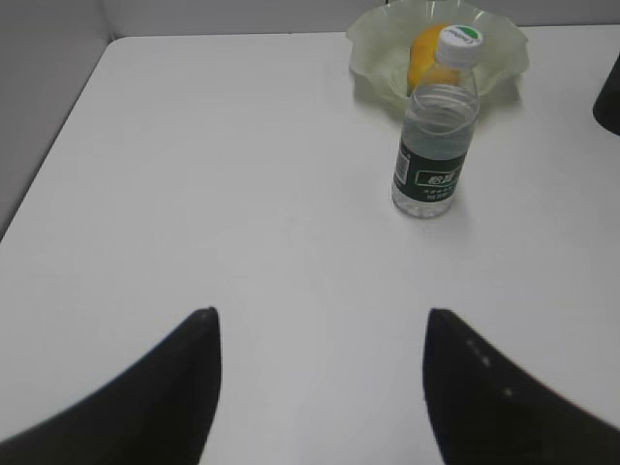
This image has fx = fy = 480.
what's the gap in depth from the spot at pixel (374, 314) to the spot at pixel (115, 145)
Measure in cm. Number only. 14.6
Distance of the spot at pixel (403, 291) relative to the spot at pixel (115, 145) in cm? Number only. 34.9
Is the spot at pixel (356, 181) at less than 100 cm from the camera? Yes
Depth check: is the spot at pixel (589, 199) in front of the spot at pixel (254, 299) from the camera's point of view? No
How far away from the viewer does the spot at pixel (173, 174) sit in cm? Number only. 49.6
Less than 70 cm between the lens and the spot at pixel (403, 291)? Yes
